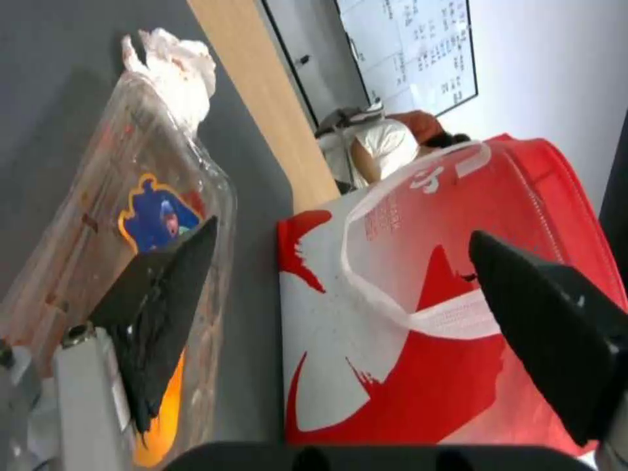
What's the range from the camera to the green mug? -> The camera can't see the green mug from here.
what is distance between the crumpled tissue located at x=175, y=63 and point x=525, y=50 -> 3333 mm
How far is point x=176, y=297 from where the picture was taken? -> 91 mm
